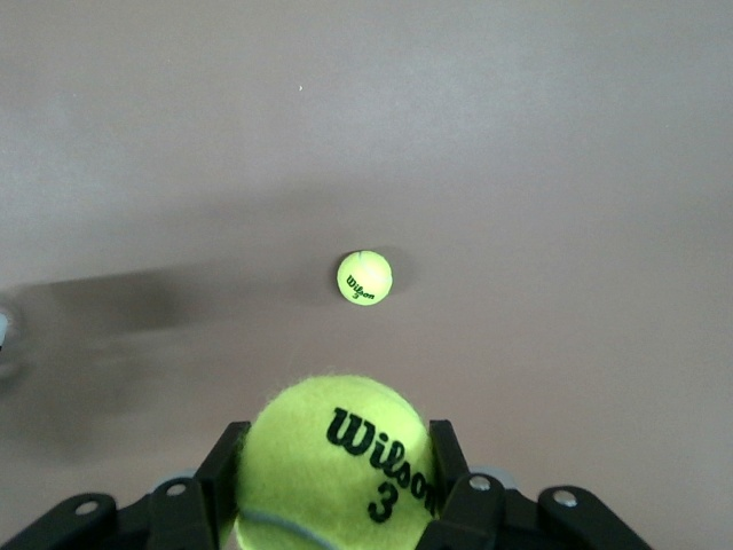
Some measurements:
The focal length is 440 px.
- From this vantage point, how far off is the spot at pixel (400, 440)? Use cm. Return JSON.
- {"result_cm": 12.4}
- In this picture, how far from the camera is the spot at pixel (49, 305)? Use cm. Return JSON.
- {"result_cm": 58.1}
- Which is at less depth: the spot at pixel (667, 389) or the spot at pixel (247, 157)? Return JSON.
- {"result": "spot at pixel (247, 157)"}
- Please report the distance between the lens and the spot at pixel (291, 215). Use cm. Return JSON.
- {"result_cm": 56.3}
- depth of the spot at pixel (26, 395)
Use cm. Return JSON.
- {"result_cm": 61.6}
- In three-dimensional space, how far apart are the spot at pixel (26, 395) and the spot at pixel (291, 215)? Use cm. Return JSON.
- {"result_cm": 45.6}
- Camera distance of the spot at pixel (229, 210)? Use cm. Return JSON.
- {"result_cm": 55.7}
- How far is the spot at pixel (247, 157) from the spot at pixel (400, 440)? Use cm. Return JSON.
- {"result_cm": 48.5}
